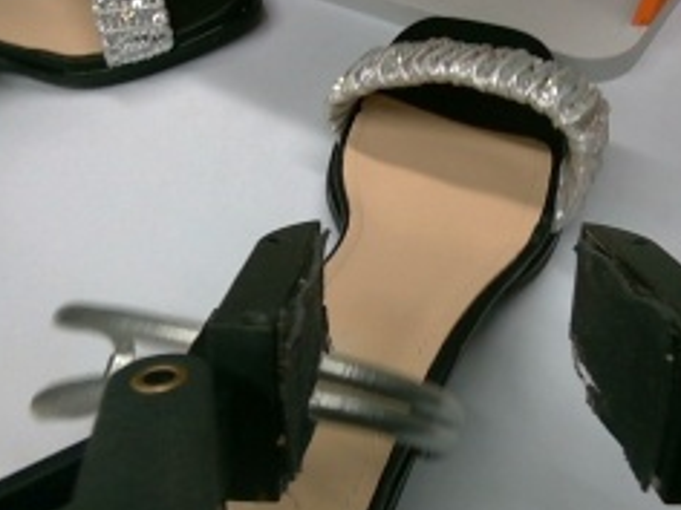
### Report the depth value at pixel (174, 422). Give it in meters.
I'd say 0.063 meters.

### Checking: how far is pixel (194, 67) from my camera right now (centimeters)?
Its depth is about 29.4 centimeters.

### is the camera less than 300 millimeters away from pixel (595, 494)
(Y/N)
Y.

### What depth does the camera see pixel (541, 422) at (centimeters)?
About 17.2 centimeters.

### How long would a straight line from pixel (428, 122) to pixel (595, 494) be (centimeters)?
About 13.3 centimeters, straight-line.

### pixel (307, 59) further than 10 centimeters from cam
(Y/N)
Y.

